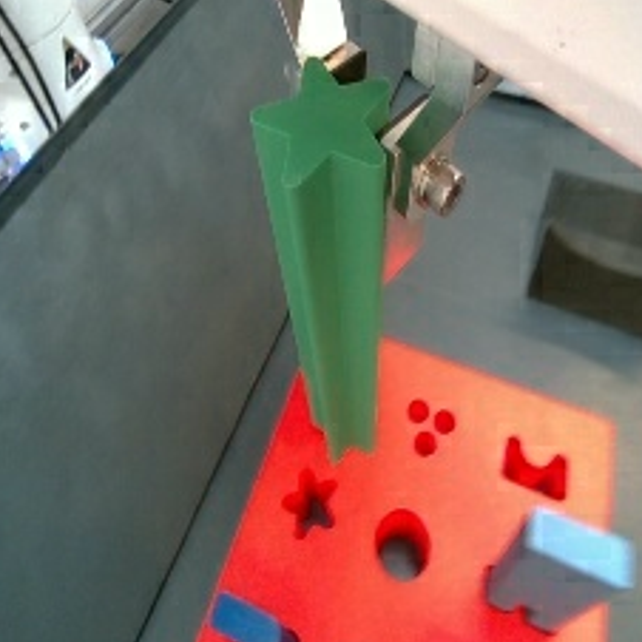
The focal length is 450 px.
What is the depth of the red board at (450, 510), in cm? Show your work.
Real span ≈ 24.0 cm
Opposite edges: (251, 503), (609, 516)
Apparent span = √((609 − 251)² + (516 − 503)²) = 358 px
Depth = focal length × real span / apparent span = 450 × 24.0 / 358 = 30.2 cm
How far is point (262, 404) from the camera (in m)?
0.41
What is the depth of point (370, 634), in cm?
27.3
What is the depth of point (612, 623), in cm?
30.5
